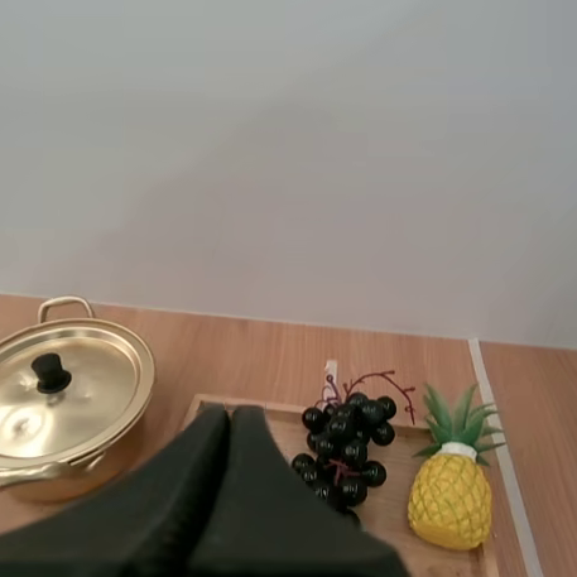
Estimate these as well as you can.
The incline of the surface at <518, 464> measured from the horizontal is 0°.
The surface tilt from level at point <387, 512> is 1°.
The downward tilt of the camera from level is 36°.
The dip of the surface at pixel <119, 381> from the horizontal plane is 9°.
